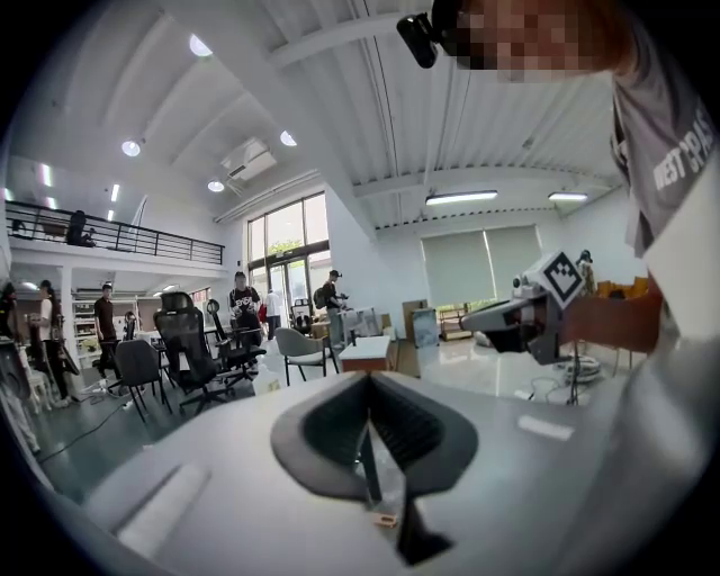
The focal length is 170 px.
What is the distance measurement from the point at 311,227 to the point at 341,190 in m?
3.36

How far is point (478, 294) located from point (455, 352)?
1.94m

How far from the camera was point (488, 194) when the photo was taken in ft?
7.02

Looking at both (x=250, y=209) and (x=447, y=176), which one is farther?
(x=250, y=209)

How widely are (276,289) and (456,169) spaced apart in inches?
223.35

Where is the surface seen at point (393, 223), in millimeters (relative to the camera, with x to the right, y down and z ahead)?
(698, -1603, 4015)

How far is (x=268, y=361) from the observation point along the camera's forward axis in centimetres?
267.4

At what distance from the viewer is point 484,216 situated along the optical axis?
12.498 ft

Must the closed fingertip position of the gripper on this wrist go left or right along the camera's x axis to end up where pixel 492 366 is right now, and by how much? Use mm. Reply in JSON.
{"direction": "right", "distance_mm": 1868}

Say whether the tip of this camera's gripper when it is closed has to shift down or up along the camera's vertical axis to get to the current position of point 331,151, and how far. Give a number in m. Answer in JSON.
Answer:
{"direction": "up", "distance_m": 1.526}

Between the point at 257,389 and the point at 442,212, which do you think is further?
the point at 442,212

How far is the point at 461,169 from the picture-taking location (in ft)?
6.64

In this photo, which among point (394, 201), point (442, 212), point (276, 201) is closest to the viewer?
point (394, 201)

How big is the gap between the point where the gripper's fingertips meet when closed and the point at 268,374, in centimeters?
68.8

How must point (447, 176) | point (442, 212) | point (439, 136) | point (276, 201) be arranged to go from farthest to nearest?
point (276, 201)
point (442, 212)
point (447, 176)
point (439, 136)

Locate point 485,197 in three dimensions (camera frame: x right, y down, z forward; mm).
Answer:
(1956, -1475, 2226)

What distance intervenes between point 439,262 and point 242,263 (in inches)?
249.68

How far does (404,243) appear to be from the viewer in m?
4.22

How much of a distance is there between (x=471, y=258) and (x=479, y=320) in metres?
4.65

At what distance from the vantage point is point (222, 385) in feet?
5.53

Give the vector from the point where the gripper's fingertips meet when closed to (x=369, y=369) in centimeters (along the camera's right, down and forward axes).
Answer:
(3.2, 65.4, 127.6)

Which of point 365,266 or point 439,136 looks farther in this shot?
point 365,266

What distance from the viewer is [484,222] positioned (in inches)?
150.23

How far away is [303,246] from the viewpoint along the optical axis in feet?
16.46

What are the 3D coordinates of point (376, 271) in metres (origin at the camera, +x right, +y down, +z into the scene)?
(0.294, -0.421, 4.336)

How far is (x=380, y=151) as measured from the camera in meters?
1.71

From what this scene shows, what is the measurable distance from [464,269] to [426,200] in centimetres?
242.7
